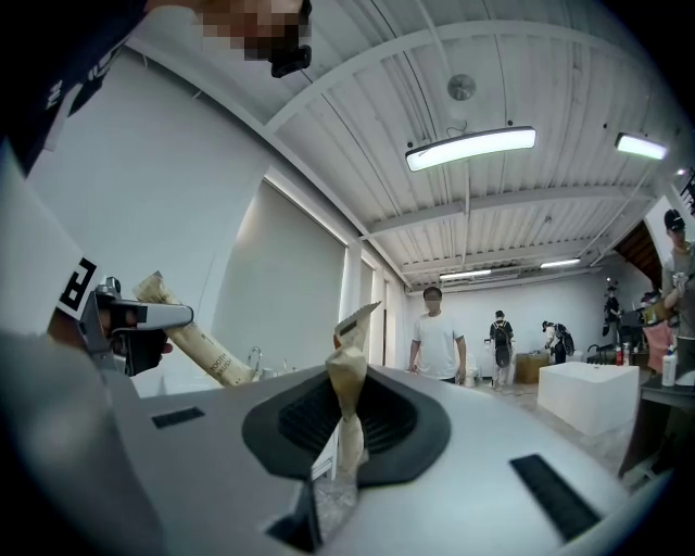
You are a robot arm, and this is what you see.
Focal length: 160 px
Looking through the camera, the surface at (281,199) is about 161.4 centimeters away.
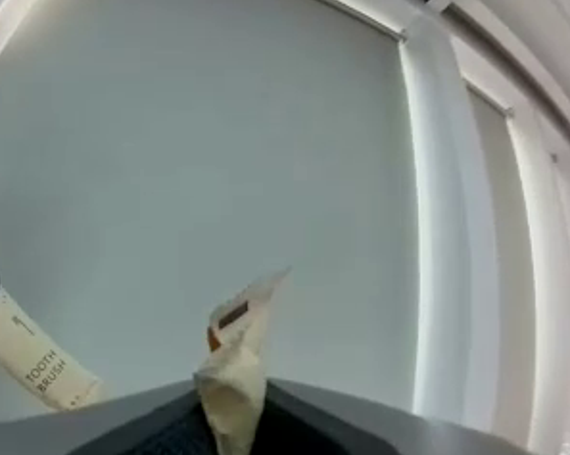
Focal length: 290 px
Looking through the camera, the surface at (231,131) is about 82.6 centimeters away.
